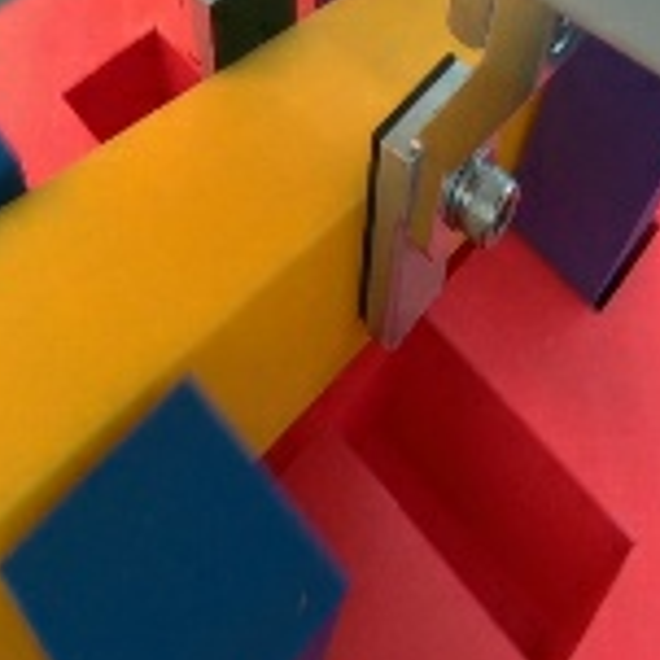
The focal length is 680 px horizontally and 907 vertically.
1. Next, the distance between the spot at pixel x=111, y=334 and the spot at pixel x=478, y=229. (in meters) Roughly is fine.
0.06 m
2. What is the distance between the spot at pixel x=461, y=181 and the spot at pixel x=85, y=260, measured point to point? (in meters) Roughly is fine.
0.06 m
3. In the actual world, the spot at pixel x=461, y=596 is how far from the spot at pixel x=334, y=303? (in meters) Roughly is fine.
0.05 m
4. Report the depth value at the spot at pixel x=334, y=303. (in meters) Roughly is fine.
0.13 m
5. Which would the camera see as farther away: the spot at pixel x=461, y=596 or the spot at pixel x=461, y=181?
The spot at pixel x=461, y=596
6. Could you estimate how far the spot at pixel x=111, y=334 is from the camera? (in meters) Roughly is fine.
0.09 m
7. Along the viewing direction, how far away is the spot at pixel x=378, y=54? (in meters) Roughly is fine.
0.14 m
